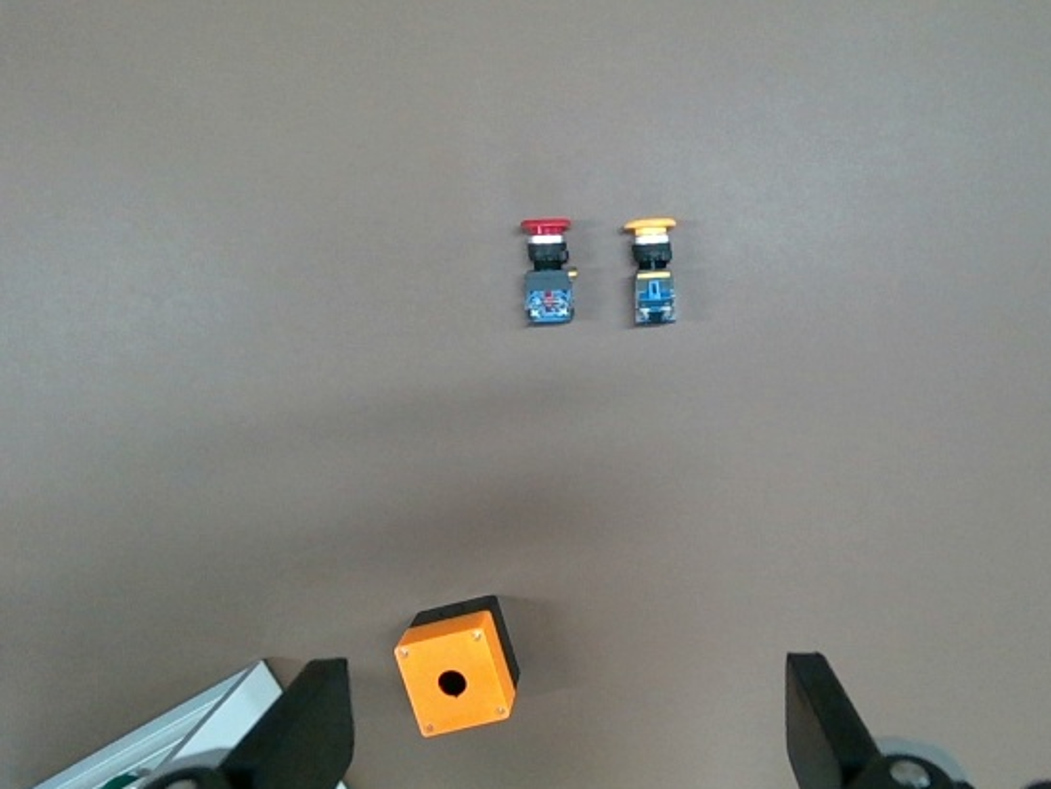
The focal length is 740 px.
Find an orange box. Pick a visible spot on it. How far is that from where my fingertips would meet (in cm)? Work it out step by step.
Where the fingertips would meet: pixel (568, 669), depth ≈ 16.4 cm
Orange box: pixel (452, 655), depth ≈ 56.6 cm
Ahead = object depth - fingertip depth = 56.6 - 16.4 = 40.2 cm
Right of the fingertips ≈ -11.5 cm
Down from the fingertips ≈ 13.7 cm
Straight-line distance = √(ahead² + right² + down²) = √(40.2² + (-11.5)² + 13.7²) = 44.0 cm
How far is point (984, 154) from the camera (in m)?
0.558
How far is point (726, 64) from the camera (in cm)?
55.2
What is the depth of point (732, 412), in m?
0.593
